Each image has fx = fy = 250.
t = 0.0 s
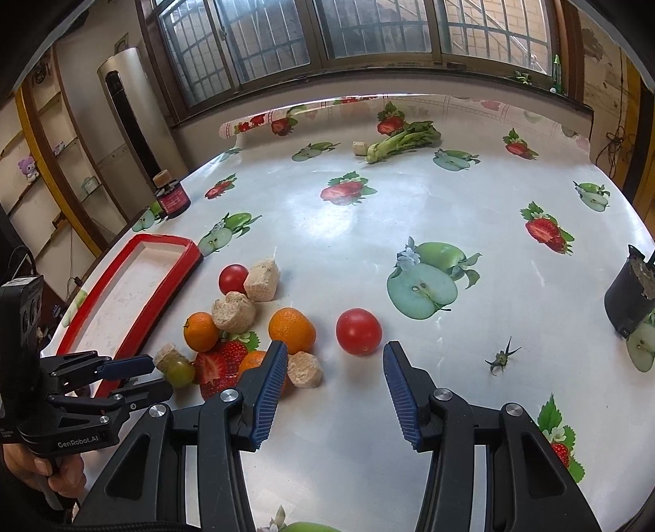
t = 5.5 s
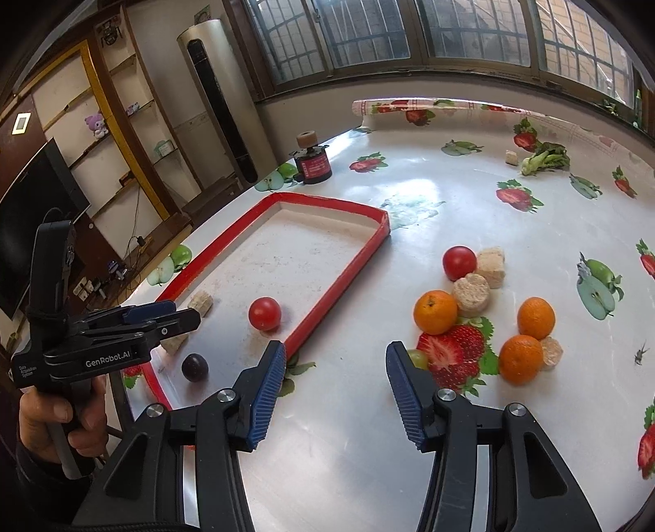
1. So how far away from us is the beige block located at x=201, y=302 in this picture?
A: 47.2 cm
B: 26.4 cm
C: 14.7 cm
B
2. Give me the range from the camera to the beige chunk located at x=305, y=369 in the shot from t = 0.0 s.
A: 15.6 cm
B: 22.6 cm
A
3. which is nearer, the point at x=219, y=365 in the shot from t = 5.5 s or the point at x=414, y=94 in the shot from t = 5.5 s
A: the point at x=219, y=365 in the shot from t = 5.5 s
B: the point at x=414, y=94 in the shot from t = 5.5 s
A
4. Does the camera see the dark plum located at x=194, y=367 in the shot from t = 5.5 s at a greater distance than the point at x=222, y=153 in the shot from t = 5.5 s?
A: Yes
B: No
B
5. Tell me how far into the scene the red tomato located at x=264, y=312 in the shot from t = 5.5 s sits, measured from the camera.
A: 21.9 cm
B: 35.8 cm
A
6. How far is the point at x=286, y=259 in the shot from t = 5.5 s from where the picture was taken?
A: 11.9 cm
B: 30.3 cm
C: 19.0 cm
B
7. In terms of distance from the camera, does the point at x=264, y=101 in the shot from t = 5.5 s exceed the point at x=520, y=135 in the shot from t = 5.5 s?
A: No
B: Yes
B
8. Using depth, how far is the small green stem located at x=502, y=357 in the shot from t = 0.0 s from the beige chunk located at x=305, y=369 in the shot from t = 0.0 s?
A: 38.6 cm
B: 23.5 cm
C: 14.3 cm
C
